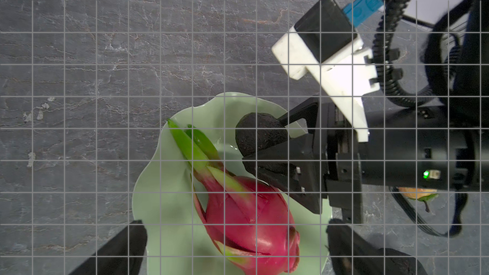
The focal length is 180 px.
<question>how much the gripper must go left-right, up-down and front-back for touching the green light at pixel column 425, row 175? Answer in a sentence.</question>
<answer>To bring the fingertips to the green light at pixel column 425, row 175, the gripper must move 124 mm to the right, 11 mm up and 28 mm forward.</answer>
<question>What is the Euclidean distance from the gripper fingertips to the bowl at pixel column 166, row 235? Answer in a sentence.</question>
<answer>From the fingertips, the distance to the bowl at pixel column 166, row 235 comes to 115 mm.</answer>
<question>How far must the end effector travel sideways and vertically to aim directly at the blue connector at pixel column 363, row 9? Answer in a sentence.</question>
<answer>To point right at the blue connector at pixel column 363, row 9, I need to shift 75 mm to the right and 97 mm up.</answer>
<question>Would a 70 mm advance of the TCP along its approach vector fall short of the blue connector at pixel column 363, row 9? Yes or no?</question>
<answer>No.</answer>
